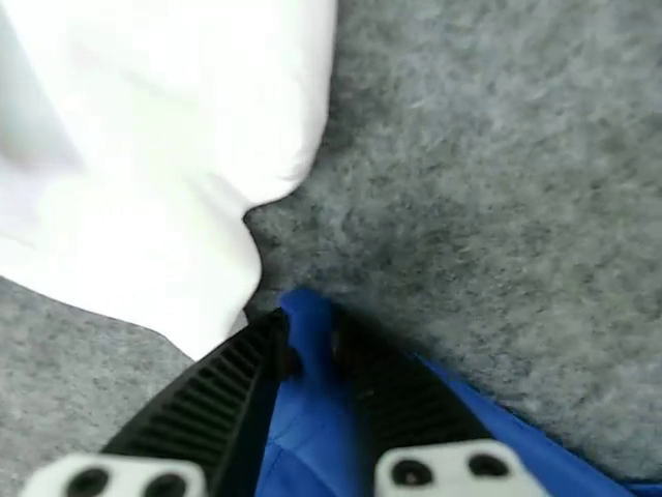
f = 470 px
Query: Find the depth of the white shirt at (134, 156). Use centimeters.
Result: ~10.3 cm.
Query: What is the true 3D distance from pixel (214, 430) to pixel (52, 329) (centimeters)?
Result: ~7.8 cm.
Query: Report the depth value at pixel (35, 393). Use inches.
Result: ~6.1 in.
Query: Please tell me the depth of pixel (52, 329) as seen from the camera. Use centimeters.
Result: ~13.7 cm.
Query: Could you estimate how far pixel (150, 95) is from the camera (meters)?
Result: ~0.095 m.
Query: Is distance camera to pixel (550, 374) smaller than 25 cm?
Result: Yep.
